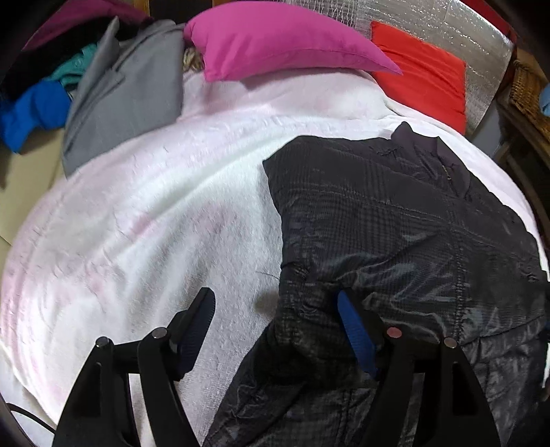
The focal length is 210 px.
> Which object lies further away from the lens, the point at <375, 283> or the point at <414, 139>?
The point at <414, 139>.
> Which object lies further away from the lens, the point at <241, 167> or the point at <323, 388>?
The point at <241, 167>.
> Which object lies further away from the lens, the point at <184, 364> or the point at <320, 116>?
The point at <320, 116>.
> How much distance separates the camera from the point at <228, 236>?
18.0cm.
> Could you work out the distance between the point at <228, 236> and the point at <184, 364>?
12.6cm.
